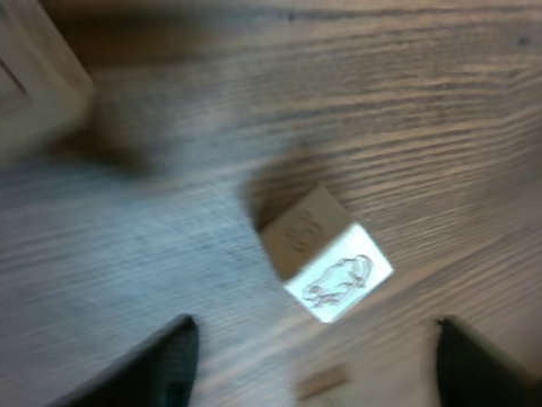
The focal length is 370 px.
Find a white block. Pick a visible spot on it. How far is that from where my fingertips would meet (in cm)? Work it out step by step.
Where the fingertips would meet: at (306, 334), depth ≈ 9.5 cm
White block: at (330, 263), depth ≈ 11.4 cm
Forward = object depth − fingertip depth = 11.4 − 9.5 = 1.9 cm
Right of the fingertips ≈ 0.7 cm
Down from the fingertips ≈ -1.5 cm
Distance = √(forward² + right² + down²) = √(1.9² + 0.7² + (-1.5)²) = 2.5 cm
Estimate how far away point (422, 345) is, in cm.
22.4
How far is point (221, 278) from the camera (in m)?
0.140
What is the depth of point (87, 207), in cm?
10.8
